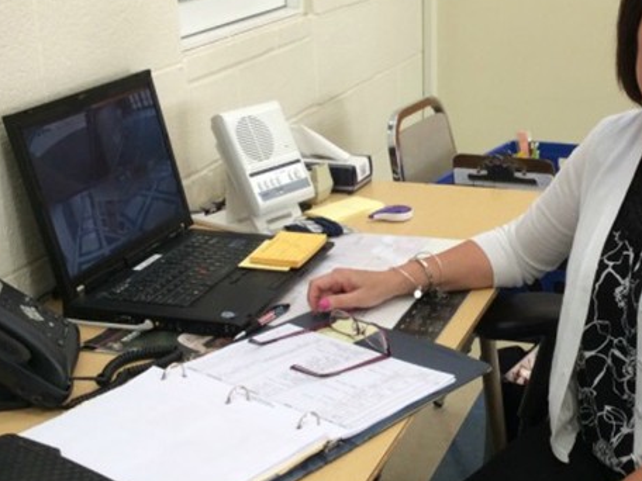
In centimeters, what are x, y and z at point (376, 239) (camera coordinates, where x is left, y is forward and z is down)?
(-10, 193, 0)

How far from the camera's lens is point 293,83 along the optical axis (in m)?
2.59

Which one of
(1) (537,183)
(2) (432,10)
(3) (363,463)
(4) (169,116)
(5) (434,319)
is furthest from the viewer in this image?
(2) (432,10)

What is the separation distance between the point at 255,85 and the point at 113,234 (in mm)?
746

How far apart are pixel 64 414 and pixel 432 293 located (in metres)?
0.62

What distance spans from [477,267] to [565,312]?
0.22m

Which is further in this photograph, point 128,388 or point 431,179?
point 431,179

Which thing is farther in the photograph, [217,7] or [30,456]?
[217,7]

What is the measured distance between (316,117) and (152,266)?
1033mm

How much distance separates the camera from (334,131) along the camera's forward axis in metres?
2.85

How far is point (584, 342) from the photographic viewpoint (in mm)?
1513

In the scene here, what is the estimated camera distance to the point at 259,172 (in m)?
2.05

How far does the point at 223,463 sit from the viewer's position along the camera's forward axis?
118cm

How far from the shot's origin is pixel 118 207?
5.87 feet

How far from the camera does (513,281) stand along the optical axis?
173cm

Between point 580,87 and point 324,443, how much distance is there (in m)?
2.57

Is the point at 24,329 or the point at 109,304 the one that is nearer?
the point at 24,329

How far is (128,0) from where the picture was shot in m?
1.89

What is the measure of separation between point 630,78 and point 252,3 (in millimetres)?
1203

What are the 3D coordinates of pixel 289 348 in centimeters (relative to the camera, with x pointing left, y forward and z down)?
(4, 148, 15)

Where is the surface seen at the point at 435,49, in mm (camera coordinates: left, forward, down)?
(-390, 3635, -649)

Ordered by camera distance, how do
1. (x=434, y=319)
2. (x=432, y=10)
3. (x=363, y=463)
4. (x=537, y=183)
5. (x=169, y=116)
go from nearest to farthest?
(x=363, y=463)
(x=434, y=319)
(x=169, y=116)
(x=537, y=183)
(x=432, y=10)

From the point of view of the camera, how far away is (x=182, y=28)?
2.22m
